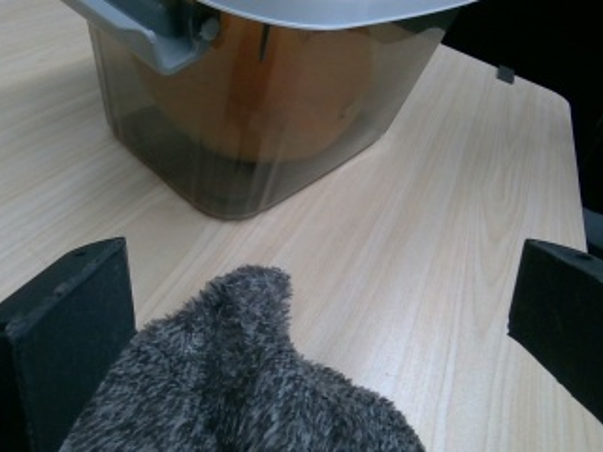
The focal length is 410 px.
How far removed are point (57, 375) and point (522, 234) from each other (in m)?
0.310

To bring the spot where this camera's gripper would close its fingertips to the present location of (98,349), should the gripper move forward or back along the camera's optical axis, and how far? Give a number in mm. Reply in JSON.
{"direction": "back", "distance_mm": 42}

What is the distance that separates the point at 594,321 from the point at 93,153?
255 mm

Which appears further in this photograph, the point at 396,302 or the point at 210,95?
the point at 396,302

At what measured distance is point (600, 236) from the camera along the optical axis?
55.05 inches

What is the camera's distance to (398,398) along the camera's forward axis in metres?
0.187

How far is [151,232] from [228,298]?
0.072 metres

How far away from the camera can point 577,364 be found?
0.073 m

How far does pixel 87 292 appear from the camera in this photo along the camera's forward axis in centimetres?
6.8

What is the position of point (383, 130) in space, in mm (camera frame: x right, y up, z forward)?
(66, 77, 331)

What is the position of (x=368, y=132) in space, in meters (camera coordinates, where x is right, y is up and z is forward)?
(0.048, 0.068, 0.300)

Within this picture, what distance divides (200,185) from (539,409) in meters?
0.204

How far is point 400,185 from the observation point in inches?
11.87

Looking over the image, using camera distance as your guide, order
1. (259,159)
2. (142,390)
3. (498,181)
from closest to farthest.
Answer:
(142,390), (259,159), (498,181)

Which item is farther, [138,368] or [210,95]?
[210,95]

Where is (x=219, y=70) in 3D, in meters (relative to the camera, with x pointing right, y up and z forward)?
(-0.034, 0.064, 0.166)

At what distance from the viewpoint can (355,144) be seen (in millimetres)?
294

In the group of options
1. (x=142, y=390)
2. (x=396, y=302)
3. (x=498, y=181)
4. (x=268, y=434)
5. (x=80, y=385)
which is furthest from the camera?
(x=498, y=181)

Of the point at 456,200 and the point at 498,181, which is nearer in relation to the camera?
the point at 456,200

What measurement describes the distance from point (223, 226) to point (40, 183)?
103mm

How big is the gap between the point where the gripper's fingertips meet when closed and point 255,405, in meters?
0.053

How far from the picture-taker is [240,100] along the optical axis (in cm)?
17.4

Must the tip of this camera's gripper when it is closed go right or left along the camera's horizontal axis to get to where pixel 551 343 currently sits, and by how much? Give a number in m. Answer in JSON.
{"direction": "right", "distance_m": 0.041}

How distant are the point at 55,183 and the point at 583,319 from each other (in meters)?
0.240

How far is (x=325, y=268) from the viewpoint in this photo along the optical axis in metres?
0.229

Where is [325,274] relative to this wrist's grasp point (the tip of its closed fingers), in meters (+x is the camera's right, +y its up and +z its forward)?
(0.007, -0.020, 0.113)

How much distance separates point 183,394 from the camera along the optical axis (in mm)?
143
